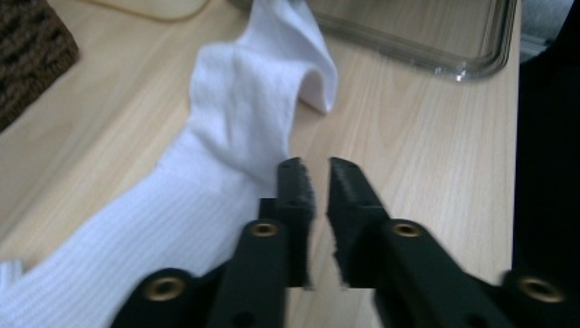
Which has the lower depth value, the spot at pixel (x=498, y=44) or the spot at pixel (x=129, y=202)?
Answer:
The closer one is the spot at pixel (x=129, y=202).
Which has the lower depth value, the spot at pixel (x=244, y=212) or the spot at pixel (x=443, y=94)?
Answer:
The closer one is the spot at pixel (x=244, y=212).
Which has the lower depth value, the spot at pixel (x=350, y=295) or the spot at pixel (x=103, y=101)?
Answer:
The closer one is the spot at pixel (x=350, y=295).
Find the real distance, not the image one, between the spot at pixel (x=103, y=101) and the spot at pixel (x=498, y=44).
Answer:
About 10.0 in.
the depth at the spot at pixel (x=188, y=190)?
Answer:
Around 5.2 in.
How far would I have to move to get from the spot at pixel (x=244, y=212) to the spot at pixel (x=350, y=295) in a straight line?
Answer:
About 2.3 in apart.
